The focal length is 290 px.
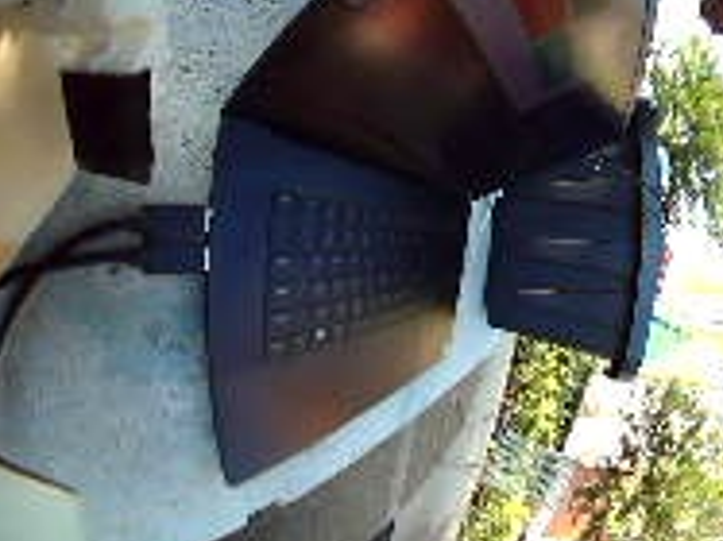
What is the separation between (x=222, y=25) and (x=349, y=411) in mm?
315

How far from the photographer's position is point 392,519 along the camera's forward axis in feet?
5.20

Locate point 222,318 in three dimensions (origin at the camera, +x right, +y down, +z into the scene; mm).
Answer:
(-78, 27, 155)

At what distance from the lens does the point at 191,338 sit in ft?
0.51

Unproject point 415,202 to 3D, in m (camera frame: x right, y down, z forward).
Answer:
(0.054, -0.068, 0.287)

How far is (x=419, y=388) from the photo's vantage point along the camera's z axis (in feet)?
1.36

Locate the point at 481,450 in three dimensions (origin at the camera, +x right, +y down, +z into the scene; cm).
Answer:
(149.7, 235.5, 322.0)

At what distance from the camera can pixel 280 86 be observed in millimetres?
125

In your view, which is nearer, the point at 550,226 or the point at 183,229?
the point at 183,229

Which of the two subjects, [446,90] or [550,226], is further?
[550,226]

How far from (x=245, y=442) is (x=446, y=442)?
2.42 m

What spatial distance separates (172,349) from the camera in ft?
0.48

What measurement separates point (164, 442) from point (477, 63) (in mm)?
290

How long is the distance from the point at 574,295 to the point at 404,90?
1.479 ft

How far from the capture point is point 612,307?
1.179ft

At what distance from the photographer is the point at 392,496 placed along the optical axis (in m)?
1.52

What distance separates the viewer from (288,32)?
9.6cm

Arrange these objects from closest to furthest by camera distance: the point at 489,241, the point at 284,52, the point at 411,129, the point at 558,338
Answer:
the point at 284,52 → the point at 411,129 → the point at 558,338 → the point at 489,241

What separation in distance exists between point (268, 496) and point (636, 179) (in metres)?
0.63

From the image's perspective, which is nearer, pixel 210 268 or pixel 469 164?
pixel 210 268

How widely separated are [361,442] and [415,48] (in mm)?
374

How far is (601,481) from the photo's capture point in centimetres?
258.5

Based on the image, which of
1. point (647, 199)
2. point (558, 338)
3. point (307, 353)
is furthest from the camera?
point (558, 338)
